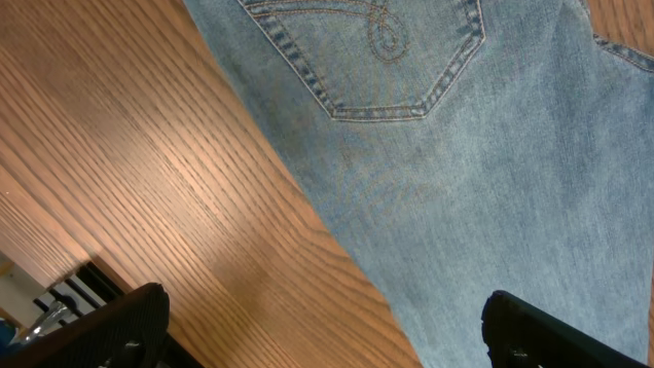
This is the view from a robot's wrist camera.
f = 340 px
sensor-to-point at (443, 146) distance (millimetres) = 250
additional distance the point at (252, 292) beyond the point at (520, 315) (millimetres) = 227
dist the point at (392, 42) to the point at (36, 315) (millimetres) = 383
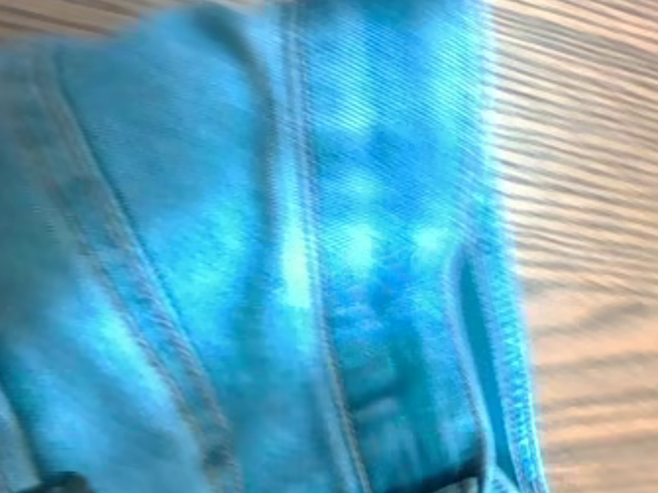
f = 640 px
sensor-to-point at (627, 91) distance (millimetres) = 224
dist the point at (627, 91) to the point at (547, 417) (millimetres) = 123
